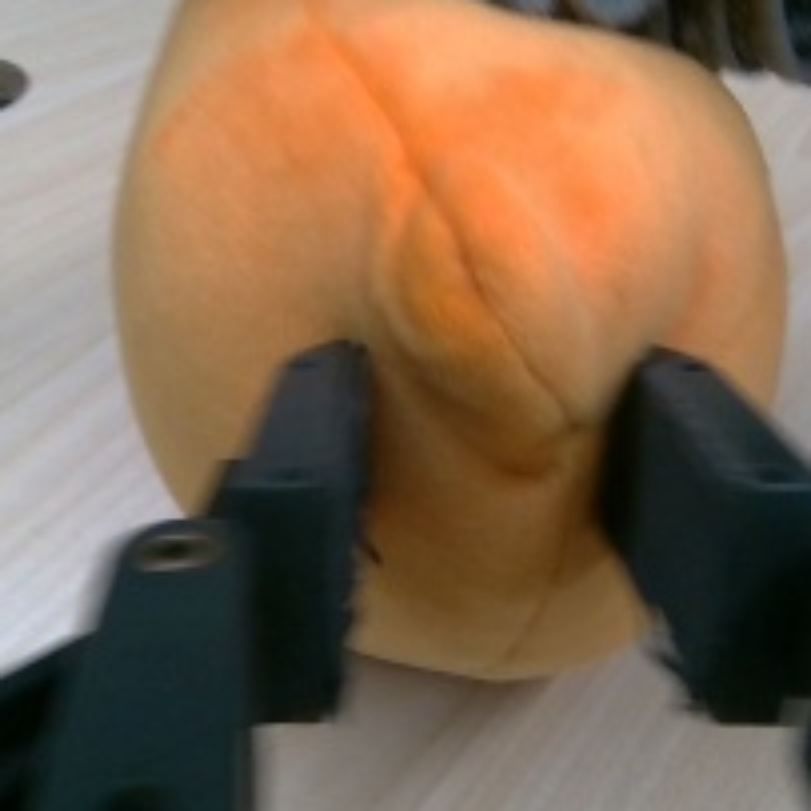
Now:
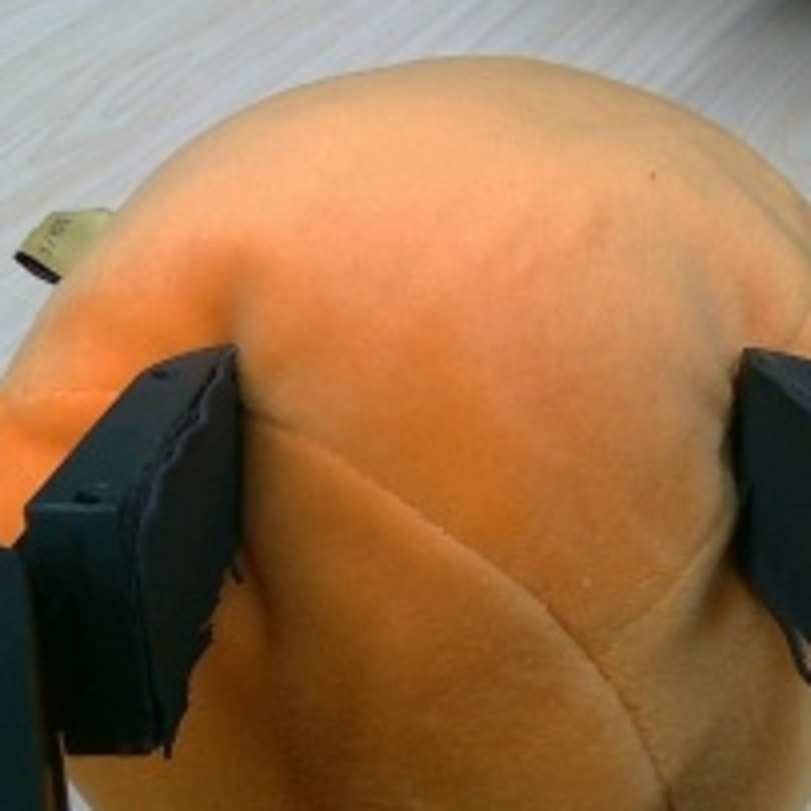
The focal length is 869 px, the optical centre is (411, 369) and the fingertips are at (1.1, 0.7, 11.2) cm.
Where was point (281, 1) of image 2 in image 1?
[113, 176]
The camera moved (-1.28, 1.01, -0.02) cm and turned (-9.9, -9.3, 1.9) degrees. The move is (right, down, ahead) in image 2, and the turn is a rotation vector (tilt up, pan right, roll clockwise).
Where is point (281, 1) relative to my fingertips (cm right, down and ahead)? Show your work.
Match in image 1: (113, 176)
Lens distortion: small
With the camera's turn undone = (113, 176) rotated by (9.9, 9.3, -1.9) degrees = (244, 30)
Parallax in x = 244 - 281 = -37 px
Pixels from centre = 244 - 411 = -167 px
Depth = (focal length * move right - pixels from centre * move ahead) / parallax = (869 * (-1.28) - (-167) * (-0.02)) / (-37) = (-1112.32 - 3.34) / (-37) = -1115.66 / (-37) = 30.2 cm
Right of the camera = (x - centre x) * depth / focal length = (281 - 411) * 30.2 / 869 = -4.5 cm
Down from the camera = (y - centre y) * depth / focal length = (1 - 369) * 30.2 / 869 = -12.8 cm
From the fingertips = (right, down, depth) - fingertips = (-4.5, -12.8, 30.2) - (1.1, 0.7, 11.2) = (-5.6, -13.5, 19.0) cm
Between the fingers? no
